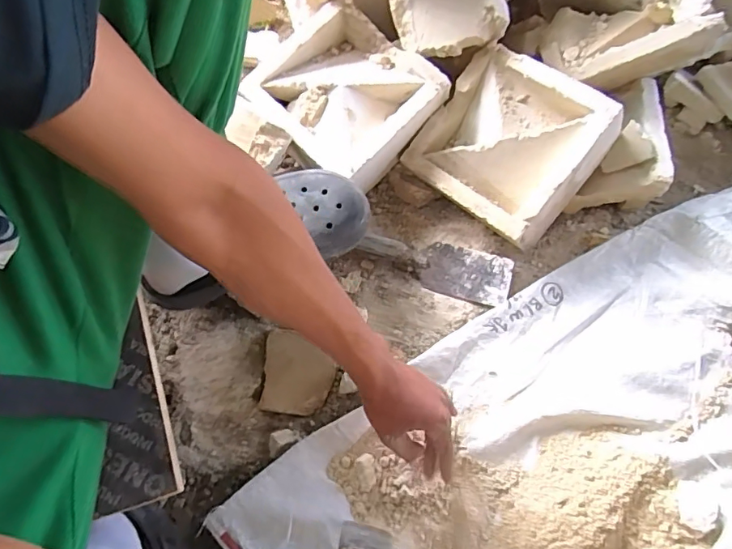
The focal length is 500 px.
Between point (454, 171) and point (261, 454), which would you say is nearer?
point (261, 454)

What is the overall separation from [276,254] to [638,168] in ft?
1.761

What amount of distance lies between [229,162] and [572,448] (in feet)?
1.650

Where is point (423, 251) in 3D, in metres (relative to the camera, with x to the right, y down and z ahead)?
(0.077, -0.031, 0.668)

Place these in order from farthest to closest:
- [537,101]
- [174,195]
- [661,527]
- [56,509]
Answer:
[537,101]
[661,527]
[56,509]
[174,195]

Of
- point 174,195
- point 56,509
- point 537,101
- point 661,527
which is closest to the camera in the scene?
point 174,195

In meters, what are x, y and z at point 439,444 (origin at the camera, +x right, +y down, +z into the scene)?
(0.073, 0.170, 0.498)

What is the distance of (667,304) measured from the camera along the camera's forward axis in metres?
0.645

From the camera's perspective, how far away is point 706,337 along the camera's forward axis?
62.8cm

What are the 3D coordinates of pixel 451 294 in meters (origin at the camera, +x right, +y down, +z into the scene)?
(0.111, 0.026, 0.647)

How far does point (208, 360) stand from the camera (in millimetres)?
626

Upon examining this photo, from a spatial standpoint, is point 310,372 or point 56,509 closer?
point 56,509

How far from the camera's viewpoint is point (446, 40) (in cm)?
63.6

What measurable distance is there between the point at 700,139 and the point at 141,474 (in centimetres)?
87.6

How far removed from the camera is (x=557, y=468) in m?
0.572

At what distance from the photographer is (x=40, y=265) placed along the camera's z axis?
32.2 cm

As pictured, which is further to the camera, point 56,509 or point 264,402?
point 264,402

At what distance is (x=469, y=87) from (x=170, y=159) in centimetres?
49.7

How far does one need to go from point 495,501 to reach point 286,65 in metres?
0.595

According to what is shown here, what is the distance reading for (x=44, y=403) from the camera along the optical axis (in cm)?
33.7

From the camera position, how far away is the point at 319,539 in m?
0.540

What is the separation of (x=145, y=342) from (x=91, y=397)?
0.139 m

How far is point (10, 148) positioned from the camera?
27.1 centimetres
